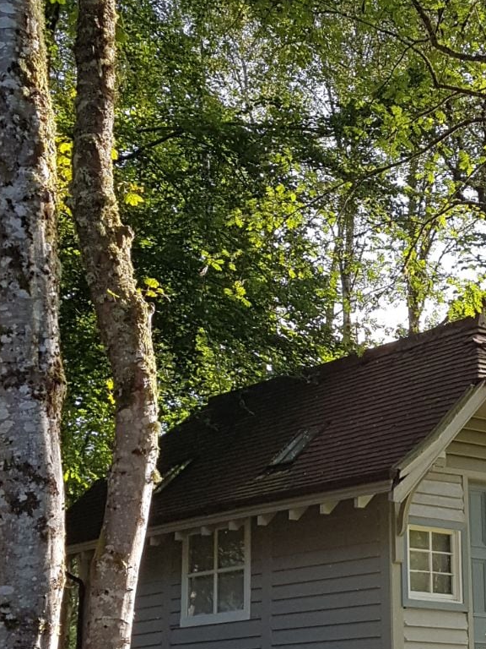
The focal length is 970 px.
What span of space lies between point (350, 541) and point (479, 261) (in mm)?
11460

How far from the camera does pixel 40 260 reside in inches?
194

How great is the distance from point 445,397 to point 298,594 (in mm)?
3246

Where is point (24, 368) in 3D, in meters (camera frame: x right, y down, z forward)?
(-1.03, 0.21, 4.74)

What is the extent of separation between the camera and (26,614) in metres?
4.43

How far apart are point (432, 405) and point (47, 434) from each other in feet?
25.0

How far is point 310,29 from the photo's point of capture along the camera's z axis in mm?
13090

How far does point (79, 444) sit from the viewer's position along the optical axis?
18228 mm

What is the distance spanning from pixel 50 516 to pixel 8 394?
2.00 feet

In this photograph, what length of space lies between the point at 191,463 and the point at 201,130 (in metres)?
5.26

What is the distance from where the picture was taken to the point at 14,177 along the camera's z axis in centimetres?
498

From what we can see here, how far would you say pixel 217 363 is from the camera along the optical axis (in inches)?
624

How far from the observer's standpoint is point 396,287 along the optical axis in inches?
720

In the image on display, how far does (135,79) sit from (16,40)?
33.8 feet

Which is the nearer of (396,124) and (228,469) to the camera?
(396,124)

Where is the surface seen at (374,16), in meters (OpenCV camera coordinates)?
(1.75, -4.07, 12.99)

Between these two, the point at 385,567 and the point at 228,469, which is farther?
the point at 228,469

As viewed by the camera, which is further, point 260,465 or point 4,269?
point 260,465

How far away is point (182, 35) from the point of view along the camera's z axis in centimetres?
1609

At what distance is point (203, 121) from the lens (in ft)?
49.7

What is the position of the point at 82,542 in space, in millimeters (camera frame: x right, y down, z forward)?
(-2607, 3566, 16046)

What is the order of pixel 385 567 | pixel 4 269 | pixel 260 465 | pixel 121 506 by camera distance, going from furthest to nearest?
pixel 260 465
pixel 385 567
pixel 121 506
pixel 4 269

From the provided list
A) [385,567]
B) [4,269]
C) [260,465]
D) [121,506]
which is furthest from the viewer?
[260,465]
